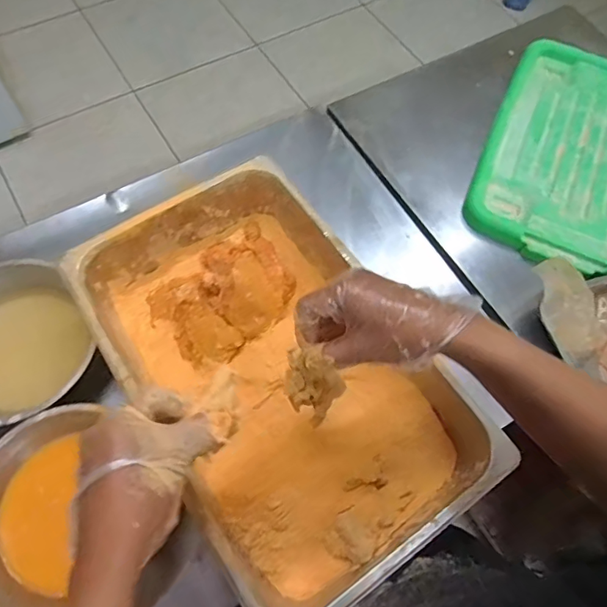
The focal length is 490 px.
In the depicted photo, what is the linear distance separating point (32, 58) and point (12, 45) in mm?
139

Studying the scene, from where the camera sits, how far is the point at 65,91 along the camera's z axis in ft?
6.647

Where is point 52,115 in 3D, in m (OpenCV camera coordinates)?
(-0.968, -0.728, 1.891)

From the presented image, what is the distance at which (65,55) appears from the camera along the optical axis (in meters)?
2.177

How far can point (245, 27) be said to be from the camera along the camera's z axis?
2.204m

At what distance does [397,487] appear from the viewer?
0.585m

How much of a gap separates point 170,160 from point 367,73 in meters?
0.988

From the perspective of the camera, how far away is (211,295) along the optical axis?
73.8 centimetres

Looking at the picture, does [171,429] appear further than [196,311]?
No

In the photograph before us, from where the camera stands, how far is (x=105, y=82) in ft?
6.606

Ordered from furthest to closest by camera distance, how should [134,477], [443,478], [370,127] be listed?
[370,127] → [443,478] → [134,477]

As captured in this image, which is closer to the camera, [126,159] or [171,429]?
[171,429]

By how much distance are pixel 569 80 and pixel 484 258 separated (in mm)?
450

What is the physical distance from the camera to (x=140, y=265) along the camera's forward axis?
2.349 feet

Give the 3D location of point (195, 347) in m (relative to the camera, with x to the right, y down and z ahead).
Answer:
(-0.151, 0.061, 0.691)

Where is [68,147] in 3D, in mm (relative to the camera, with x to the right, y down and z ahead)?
(-919, -613, 1919)

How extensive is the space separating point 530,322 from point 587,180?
0.969 feet

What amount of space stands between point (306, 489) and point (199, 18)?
234.1cm

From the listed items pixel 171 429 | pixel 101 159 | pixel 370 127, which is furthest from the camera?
pixel 101 159

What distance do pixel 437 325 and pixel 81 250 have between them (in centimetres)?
46.9

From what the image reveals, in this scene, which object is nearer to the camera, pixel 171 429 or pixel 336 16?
pixel 171 429

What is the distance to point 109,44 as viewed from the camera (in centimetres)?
222.7

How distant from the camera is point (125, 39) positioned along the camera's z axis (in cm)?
224.1
